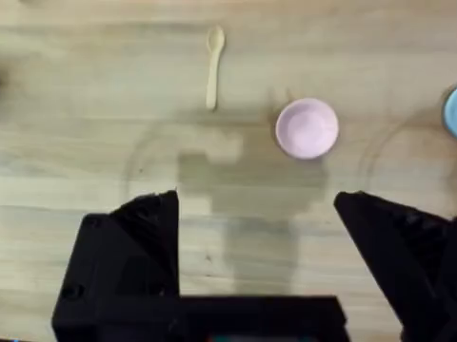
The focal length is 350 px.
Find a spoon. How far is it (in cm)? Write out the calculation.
Location: (212, 66)
Endpoints: (207, 109), (218, 25)
Apparent span = √((218 - 207)² + (109 - 25)²) = 85 px
True span ≈ 11.4 cm
Depth = focal length · true span / apparent span = 350 · 11.4 / 85 = 46.9 cm
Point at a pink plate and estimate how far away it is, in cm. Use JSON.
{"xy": [306, 128], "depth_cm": 46.2}
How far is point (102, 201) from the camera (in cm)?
51.6
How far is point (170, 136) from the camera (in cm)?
49.3
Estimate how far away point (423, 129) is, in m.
0.449
